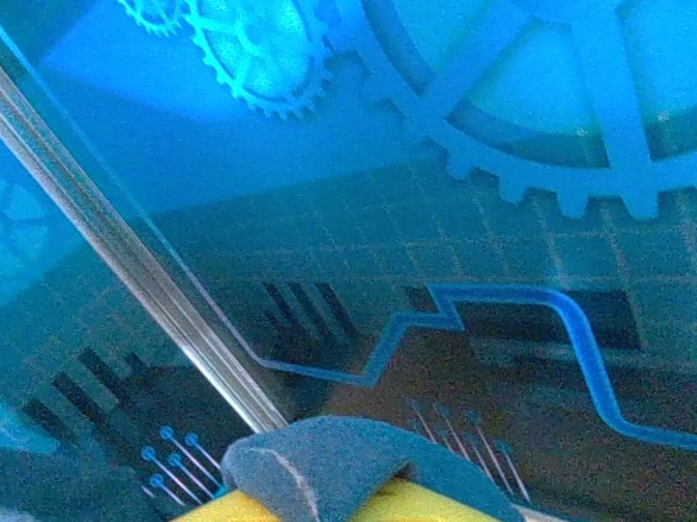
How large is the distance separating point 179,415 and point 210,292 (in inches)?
8.37

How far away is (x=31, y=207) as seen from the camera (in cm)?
64.0

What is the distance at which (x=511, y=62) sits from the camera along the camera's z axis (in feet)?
0.93

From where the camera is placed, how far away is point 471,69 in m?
0.30

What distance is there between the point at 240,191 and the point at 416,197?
18.7cm

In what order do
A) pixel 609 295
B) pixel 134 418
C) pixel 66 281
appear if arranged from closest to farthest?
1. pixel 609 295
2. pixel 66 281
3. pixel 134 418

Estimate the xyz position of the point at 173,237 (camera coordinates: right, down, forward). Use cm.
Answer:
(-20.8, -2.7, 64.3)

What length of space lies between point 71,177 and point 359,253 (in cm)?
40.8

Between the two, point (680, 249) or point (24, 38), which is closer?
point (680, 249)

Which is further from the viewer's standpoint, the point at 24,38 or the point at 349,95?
the point at 24,38

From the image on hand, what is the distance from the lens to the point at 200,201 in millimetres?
551

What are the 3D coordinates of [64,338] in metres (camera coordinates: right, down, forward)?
(-0.356, 0.097, 0.663)

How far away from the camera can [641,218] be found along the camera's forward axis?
0.984 ft

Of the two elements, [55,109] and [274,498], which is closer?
[274,498]

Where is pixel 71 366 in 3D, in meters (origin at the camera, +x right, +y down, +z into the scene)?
(-0.350, 0.133, 0.668)

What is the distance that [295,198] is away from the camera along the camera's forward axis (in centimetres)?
46.3

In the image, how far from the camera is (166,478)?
0.75 metres

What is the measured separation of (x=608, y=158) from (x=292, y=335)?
0.42 meters

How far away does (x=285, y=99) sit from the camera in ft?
1.29

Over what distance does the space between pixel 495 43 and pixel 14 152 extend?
0.58 m

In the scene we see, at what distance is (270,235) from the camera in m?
0.52

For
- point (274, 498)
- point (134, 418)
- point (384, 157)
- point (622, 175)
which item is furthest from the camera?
point (134, 418)

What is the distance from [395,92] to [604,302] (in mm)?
185
